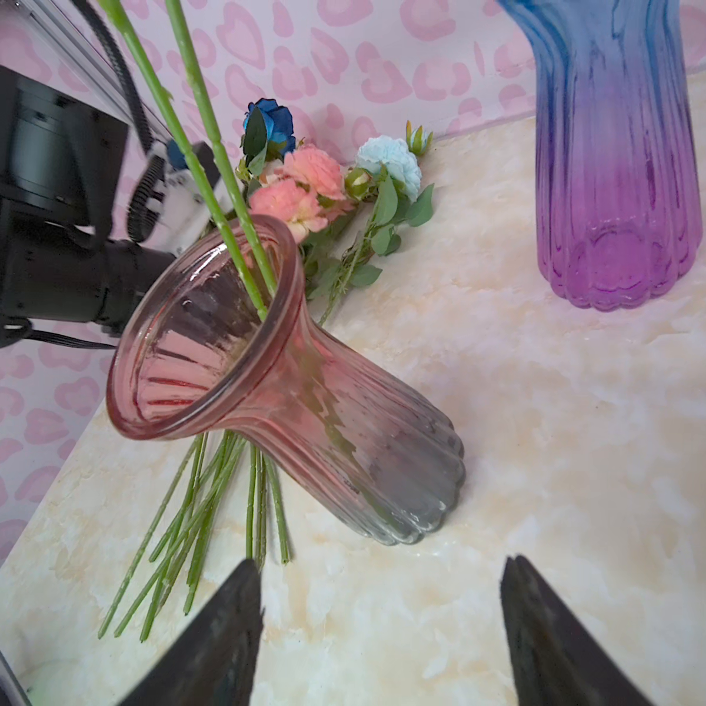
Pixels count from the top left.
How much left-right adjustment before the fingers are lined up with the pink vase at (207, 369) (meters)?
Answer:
0.082 meters left, roughly.
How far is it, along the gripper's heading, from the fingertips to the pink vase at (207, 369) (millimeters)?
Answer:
110 millimeters ahead.
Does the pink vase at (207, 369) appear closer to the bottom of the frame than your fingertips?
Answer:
No.
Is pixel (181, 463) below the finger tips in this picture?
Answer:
No.
